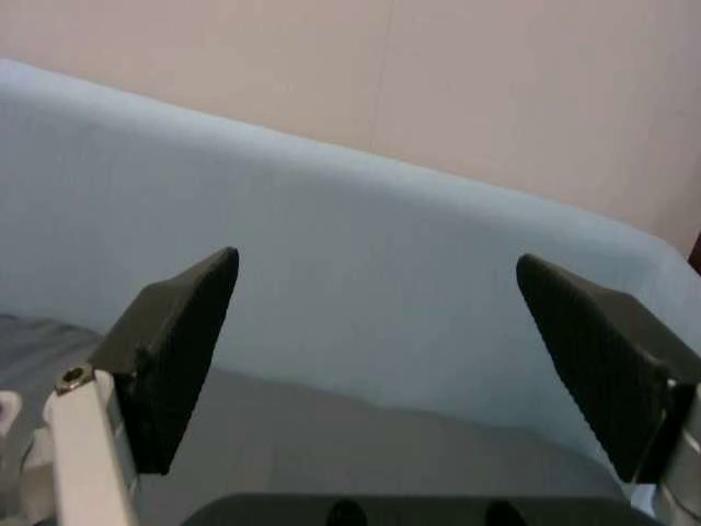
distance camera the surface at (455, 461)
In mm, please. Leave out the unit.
636
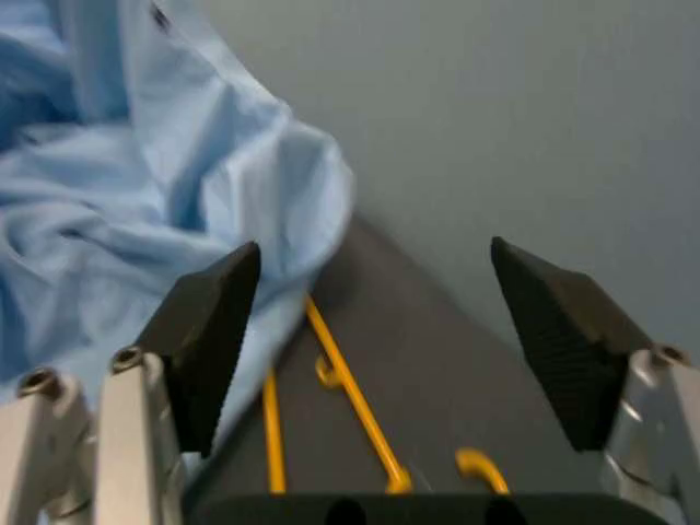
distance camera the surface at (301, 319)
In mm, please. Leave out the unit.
382
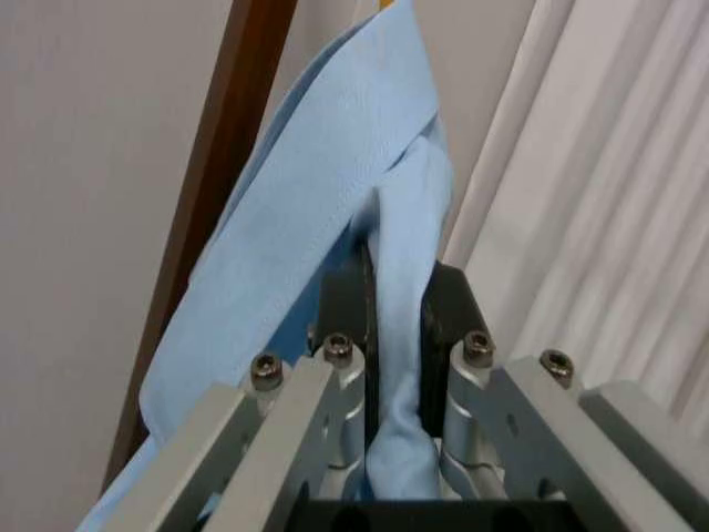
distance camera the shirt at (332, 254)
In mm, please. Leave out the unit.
127
